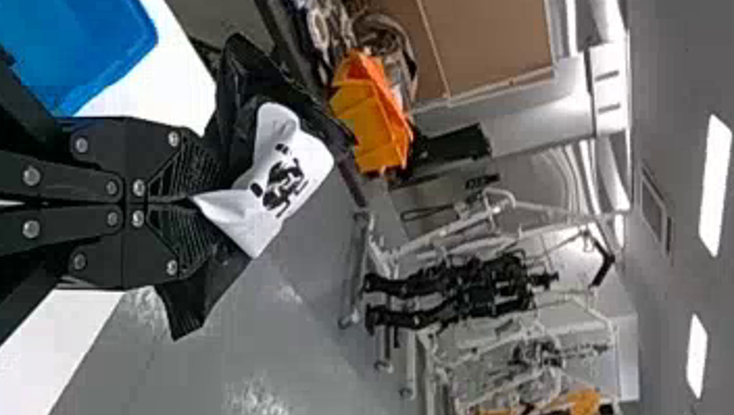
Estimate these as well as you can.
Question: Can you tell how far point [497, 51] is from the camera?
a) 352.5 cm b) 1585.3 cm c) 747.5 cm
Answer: a) 352.5 cm

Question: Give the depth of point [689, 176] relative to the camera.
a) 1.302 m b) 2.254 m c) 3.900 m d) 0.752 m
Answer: c) 3.900 m

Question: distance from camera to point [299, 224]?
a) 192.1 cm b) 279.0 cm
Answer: b) 279.0 cm

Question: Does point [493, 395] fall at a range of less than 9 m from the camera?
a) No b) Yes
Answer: b) Yes

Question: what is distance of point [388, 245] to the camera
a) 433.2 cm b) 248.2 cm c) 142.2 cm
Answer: a) 433.2 cm

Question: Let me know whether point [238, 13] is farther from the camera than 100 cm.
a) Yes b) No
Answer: a) Yes

